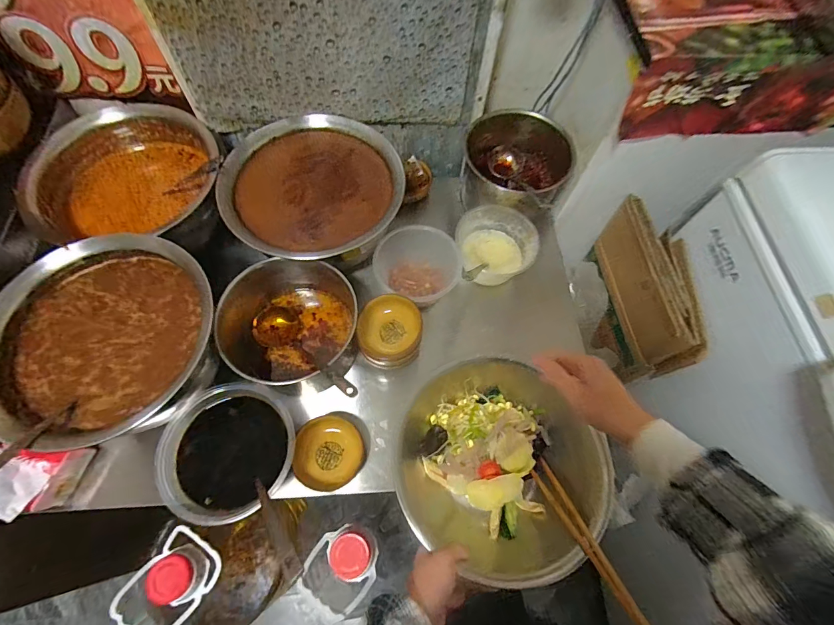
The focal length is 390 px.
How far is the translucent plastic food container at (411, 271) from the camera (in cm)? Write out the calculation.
Opposite edges: (372, 266), (462, 266)
True size ≈ 15.9 cm
Size in the image = 462 − 372 = 90 px
Distance = focal length × true size / size in the image = 390 × 15.9 / 90 = 68.9 cm
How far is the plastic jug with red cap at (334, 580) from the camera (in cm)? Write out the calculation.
Opposite edges: (340, 527), (339, 621)
True size ≈ 16.6 cm
Size in the image = √((340 − 339)² + (621 − 527)²) = 94 px
Distance = focal length × true size / size in the image = 390 × 16.6 / 94 = 68.9 cm
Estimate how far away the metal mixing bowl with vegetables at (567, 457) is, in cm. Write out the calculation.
Opposite edges: (506, 359), (506, 589)
True size ≈ 33.2 cm
Size in the image = 589 − 359 = 230 px
Distance = focal length × true size / size in the image = 390 × 33.2 / 230 = 56.3 cm
